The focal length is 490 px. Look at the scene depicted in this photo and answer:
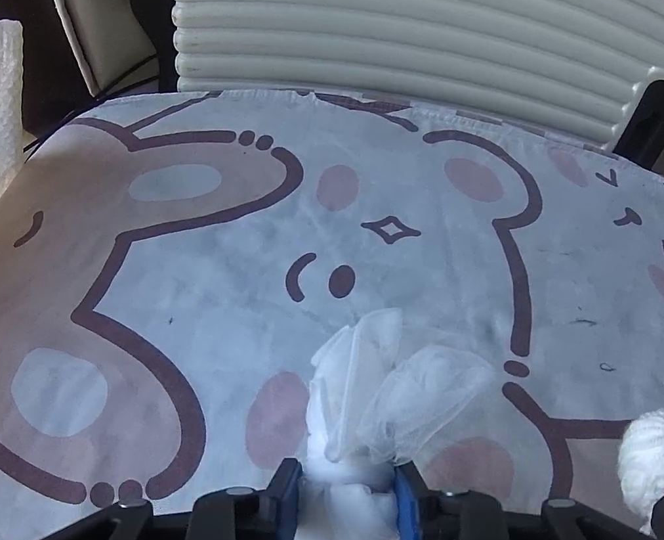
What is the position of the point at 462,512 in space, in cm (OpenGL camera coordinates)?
(2.6, -4.7, -8.5)

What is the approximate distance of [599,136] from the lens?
41.3 centimetres

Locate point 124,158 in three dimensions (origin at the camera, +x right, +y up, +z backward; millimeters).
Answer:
(-159, 91, -351)

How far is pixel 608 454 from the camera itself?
220 millimetres

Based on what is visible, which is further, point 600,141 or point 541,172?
point 600,141

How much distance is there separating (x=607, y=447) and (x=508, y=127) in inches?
10.94

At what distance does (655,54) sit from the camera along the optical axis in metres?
0.337

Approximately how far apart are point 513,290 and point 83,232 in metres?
0.282

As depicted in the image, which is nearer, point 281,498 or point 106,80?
point 281,498

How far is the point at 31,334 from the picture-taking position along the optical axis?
0.805 feet

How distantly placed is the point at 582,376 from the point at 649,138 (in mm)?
310

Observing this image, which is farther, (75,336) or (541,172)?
(541,172)

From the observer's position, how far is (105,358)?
0.238m

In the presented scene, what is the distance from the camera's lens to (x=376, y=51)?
38.5 centimetres

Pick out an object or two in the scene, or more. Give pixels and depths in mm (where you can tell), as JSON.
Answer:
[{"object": "cartoon-bear cloth", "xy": [218, 285], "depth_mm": 273}, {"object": "cream ribbed suitcase", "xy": [428, 22], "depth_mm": 360}, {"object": "white mesh bath puff", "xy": [389, 397]}]

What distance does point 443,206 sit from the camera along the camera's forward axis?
335mm

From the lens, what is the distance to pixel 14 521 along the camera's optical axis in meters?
0.175

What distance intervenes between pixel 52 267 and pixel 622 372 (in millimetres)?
363
